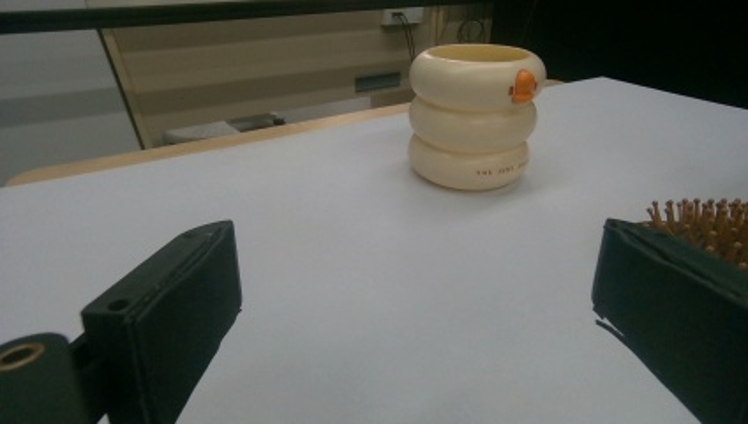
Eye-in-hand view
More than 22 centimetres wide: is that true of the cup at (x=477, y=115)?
No.
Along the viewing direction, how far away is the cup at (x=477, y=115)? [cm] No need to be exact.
28 centimetres or so.
